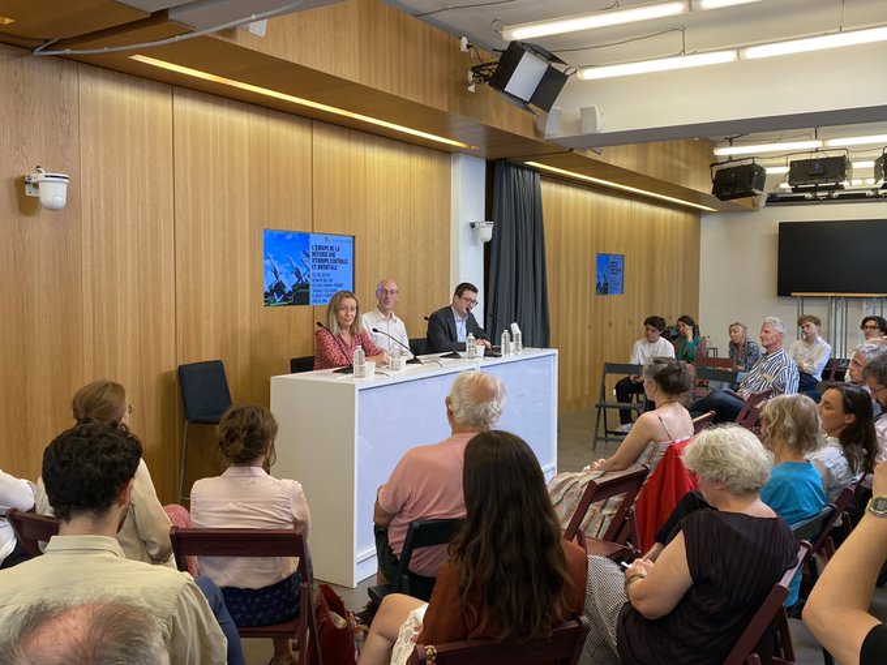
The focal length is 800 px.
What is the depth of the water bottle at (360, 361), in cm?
439.1
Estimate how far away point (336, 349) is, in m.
5.336
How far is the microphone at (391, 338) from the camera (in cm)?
525.4
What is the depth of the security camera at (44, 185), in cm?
431.2
